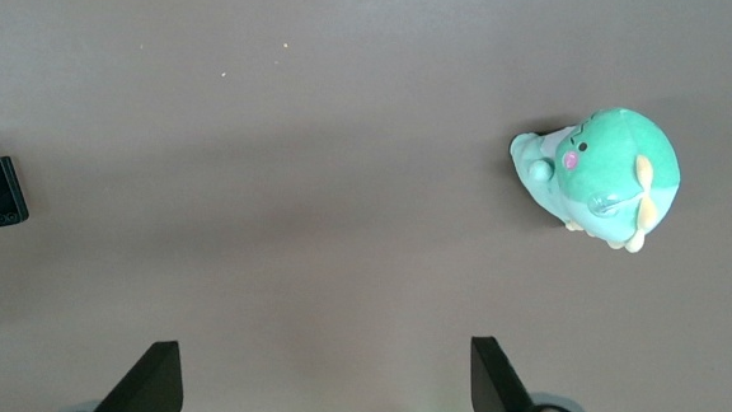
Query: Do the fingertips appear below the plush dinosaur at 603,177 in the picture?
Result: yes
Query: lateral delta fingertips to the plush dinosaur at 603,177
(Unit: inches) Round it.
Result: 9 in right
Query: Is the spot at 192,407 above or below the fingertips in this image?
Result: below
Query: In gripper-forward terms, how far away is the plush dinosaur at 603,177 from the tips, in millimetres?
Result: roughly 270 mm
